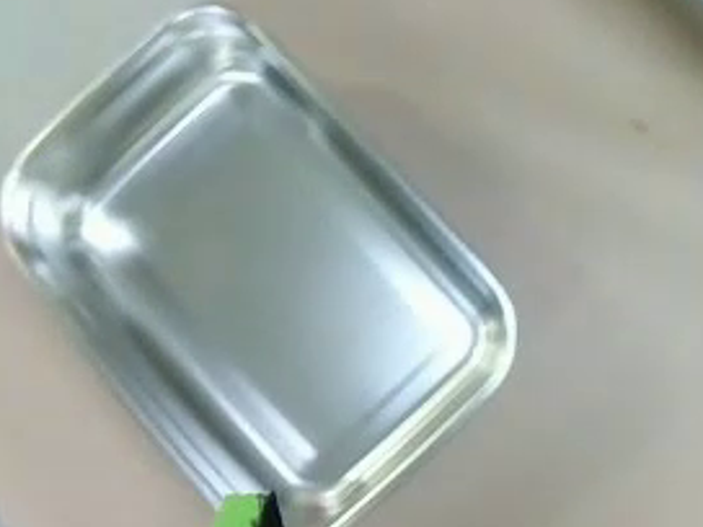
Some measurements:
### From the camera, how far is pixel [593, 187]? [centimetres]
Approx. 37.0 cm

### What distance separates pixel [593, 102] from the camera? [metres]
Approx. 0.373 m

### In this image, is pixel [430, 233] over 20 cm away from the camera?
Yes

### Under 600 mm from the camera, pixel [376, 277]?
Yes

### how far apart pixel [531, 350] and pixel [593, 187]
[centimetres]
Approx. 7.1 cm

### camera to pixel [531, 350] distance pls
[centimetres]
Approx. 36.8 cm

